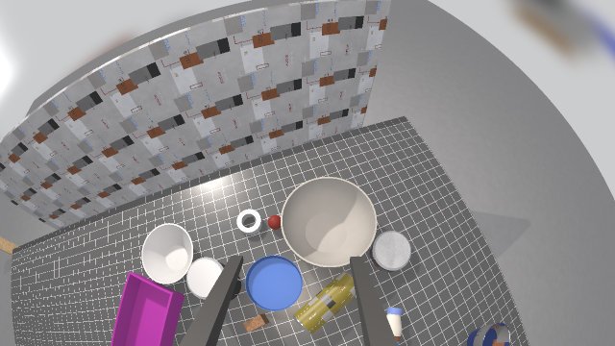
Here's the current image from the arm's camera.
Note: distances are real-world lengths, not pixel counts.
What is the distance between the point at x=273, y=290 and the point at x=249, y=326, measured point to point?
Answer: 9.4 cm.
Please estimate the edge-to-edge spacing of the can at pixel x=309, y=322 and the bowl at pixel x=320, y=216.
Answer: 1.4 cm.
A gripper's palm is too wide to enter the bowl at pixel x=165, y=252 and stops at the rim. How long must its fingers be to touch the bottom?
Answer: 4.8 cm.
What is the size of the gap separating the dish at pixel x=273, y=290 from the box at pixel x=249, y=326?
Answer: 0.9 cm.
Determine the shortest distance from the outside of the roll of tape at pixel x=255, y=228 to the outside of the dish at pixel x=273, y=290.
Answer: 5.9 cm.
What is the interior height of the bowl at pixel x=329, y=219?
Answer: 8.0 cm.
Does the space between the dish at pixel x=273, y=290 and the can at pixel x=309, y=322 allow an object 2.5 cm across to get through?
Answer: No.
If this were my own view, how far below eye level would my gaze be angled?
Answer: 59 deg.
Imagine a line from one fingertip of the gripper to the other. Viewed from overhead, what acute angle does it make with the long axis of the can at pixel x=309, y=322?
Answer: 42 deg.
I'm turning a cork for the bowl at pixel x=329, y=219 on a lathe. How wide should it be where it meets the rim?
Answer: 17.1 cm.
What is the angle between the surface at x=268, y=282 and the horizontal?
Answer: 0 deg.
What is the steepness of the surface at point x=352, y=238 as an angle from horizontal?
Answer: 41 deg.
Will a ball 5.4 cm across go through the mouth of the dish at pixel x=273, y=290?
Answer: Yes.
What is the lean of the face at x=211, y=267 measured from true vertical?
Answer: 89 deg.
